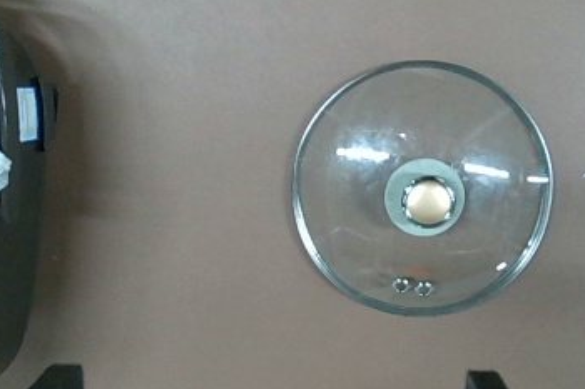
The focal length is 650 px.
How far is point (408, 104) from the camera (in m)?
0.602
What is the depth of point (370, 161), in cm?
60.8
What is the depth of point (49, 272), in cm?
63.3
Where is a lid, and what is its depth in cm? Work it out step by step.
Position in the image: (423, 171)
Edge pixels: (293, 188), (552, 188)
Span in the image = 552 - 293 = 259 px
Physical span ≈ 24.2 cm
Depth = focal length × physical span / span in the image = 650 × 24.2 / 259 = 60.7 cm
